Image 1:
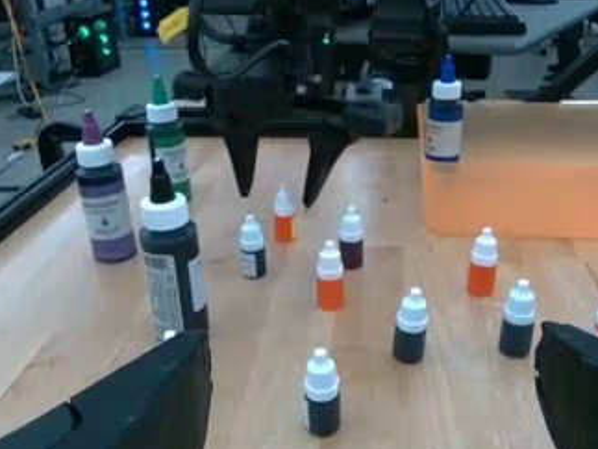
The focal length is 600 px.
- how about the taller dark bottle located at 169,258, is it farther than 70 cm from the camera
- No
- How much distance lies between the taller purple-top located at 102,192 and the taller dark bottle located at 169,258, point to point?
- 13.6 cm
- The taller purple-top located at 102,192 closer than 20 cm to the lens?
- No
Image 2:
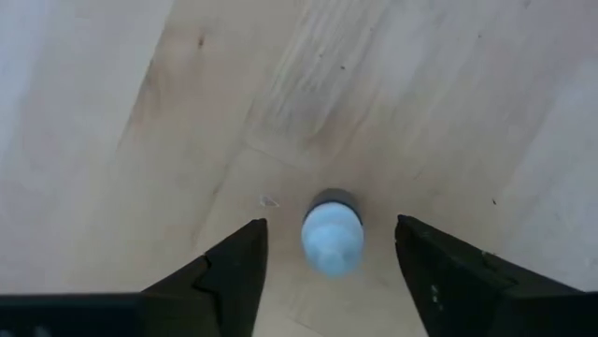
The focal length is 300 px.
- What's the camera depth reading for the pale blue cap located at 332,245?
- 8.6 cm
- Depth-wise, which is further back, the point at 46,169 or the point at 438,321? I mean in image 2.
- The point at 46,169
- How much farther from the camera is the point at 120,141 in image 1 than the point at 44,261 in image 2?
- 61.4 cm
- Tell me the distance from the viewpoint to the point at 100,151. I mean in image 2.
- 13.0 cm
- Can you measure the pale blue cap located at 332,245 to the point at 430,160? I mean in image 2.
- 5.5 cm
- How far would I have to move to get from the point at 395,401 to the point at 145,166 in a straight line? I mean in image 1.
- 44.6 cm
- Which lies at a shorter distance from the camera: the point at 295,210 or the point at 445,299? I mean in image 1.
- The point at 445,299
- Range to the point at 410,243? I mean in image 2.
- 9.2 cm
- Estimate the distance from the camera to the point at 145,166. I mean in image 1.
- 68.0 cm
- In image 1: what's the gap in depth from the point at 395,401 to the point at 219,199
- 26.4 cm
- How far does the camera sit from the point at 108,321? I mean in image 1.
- 41.7 cm
